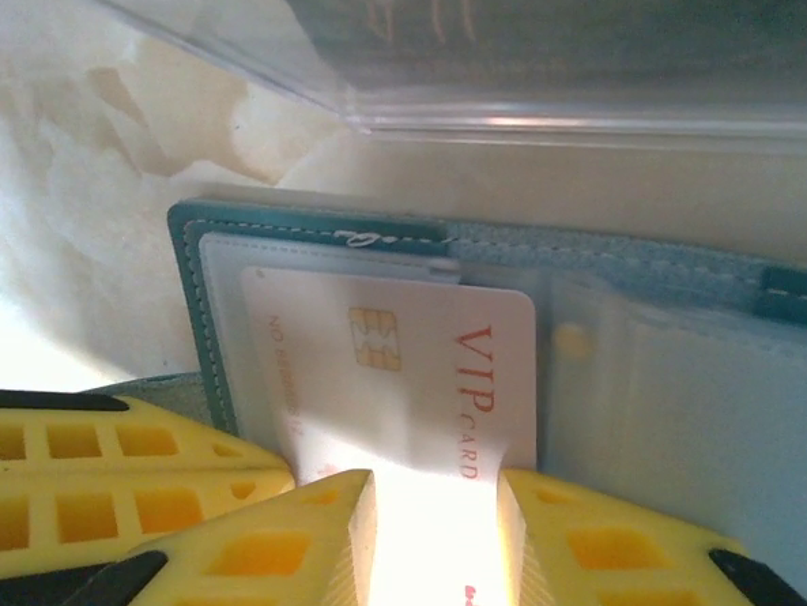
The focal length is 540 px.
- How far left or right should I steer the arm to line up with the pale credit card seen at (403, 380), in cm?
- 0.6 cm left.
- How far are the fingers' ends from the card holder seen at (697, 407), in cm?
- 4.5 cm.
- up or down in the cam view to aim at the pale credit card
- Up.
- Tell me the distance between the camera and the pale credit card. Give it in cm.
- 9.0 cm.
